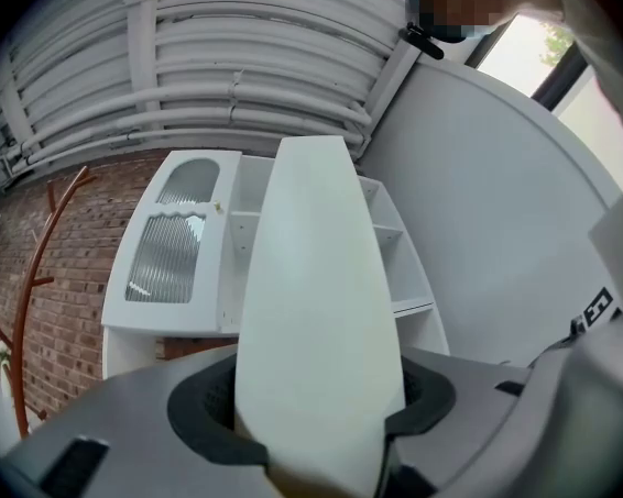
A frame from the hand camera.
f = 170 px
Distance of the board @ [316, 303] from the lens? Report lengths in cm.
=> 7.8
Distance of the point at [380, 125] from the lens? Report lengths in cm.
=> 122.3
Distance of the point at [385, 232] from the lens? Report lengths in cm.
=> 65.5
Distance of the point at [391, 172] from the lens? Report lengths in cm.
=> 114.5
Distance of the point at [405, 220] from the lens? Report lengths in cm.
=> 103.4
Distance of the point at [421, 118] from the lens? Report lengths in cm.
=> 85.0
